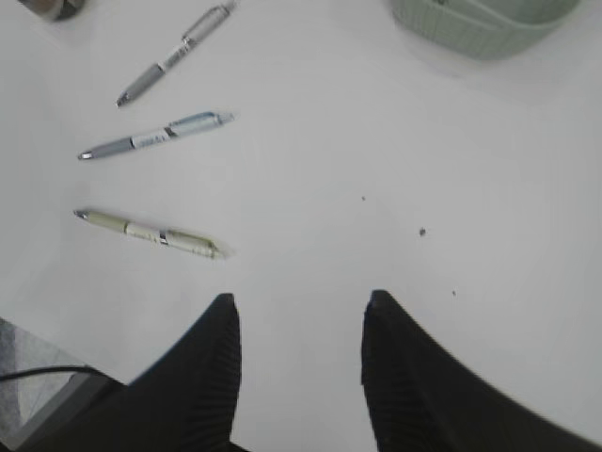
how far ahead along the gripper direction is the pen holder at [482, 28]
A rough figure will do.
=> About 10 inches, forward only.
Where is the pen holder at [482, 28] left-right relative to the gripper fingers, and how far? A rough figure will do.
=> Maybe 5 inches right.
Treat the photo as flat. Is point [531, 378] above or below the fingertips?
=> In the photo, point [531, 378] is below the fingertips.
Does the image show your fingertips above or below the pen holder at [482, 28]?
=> The fingertips appear below the pen holder at [482, 28] in the image.
